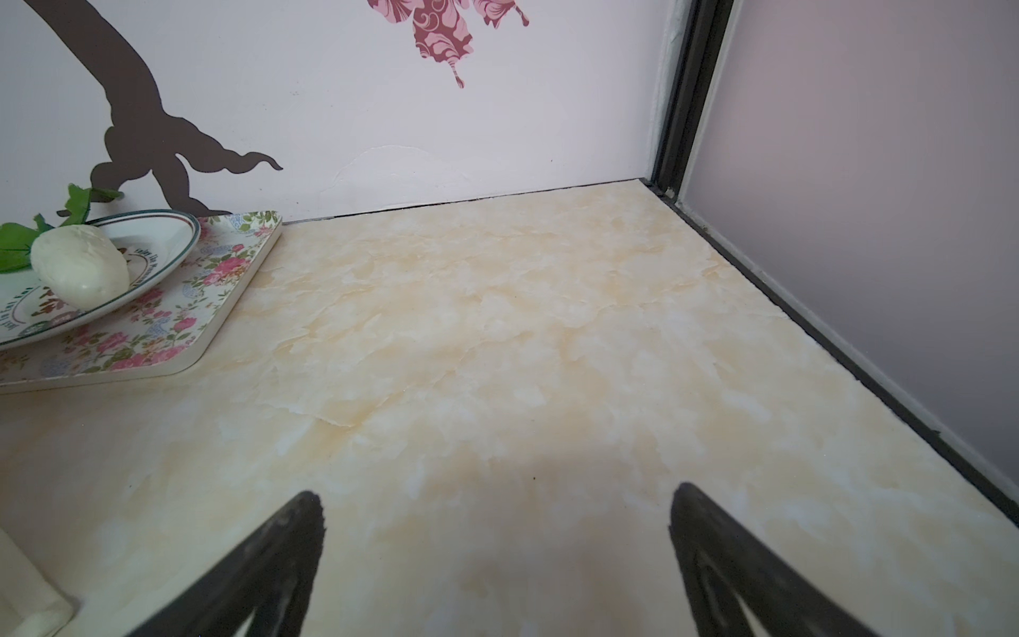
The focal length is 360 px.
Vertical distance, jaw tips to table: 9.4 cm
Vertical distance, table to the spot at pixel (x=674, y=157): 1.5 cm
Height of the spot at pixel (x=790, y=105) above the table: 9.9 cm
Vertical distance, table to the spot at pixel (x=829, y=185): 5.8 cm
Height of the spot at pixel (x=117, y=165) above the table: 6.2 cm
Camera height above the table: 19.4 cm
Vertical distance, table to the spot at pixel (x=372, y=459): 0.0 cm
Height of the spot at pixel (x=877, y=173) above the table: 7.8 cm
